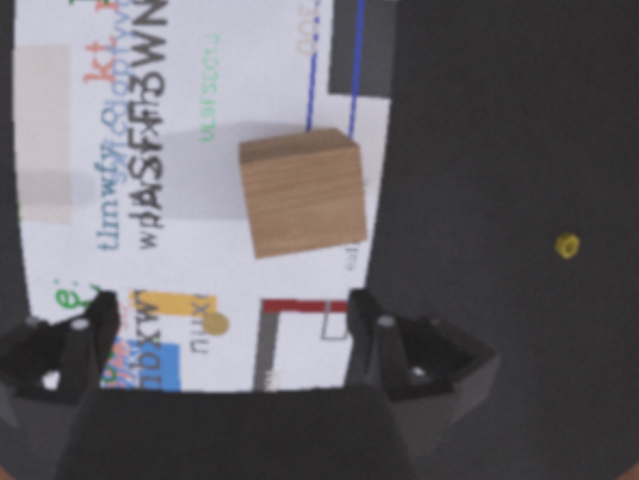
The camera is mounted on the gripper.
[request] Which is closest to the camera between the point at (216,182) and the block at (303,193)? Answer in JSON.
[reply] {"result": "block at (303,193)"}
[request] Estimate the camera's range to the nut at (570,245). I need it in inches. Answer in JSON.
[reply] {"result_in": 12.8}
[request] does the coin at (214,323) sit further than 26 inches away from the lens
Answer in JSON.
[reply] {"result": false}
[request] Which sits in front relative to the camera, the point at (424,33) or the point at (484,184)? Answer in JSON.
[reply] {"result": "point at (424,33)"}
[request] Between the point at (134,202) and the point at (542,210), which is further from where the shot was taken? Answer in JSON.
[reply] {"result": "point at (542,210)"}
